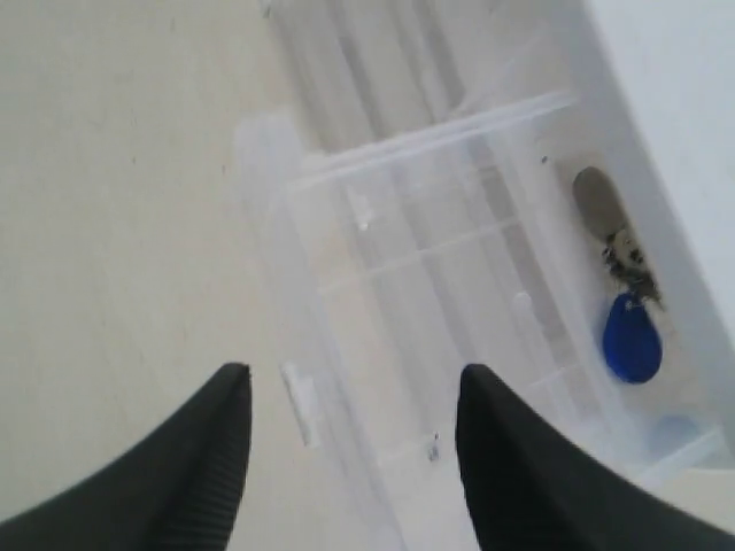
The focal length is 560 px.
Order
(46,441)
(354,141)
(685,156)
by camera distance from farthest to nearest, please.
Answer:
(354,141), (46,441), (685,156)

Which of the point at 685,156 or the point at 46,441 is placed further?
the point at 46,441

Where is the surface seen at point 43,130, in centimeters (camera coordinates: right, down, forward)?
(-19.1, -7.2, 33.9)

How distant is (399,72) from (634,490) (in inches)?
13.80

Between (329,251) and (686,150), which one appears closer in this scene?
(686,150)

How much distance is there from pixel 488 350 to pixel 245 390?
328 mm

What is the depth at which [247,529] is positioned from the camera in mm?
319

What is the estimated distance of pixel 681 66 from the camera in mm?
216

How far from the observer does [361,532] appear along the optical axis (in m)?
0.342

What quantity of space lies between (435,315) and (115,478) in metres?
0.341

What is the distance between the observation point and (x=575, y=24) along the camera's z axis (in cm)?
21.1

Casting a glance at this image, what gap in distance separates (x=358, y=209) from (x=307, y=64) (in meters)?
0.116

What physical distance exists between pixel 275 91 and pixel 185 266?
5.67 inches

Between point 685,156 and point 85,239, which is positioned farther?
point 85,239

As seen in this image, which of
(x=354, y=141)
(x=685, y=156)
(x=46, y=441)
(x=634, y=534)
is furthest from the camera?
(x=354, y=141)

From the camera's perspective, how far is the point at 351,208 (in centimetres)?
40.3

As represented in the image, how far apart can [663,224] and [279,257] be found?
0.769 ft

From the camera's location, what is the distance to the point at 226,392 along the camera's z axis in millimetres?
99

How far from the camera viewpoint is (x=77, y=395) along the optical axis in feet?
1.006

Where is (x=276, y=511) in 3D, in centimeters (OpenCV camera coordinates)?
(-5.2, 15.0, 32.8)

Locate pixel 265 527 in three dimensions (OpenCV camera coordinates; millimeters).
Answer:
(-57, 157, 323)

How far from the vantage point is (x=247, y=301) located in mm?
357

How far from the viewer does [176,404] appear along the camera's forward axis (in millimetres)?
324
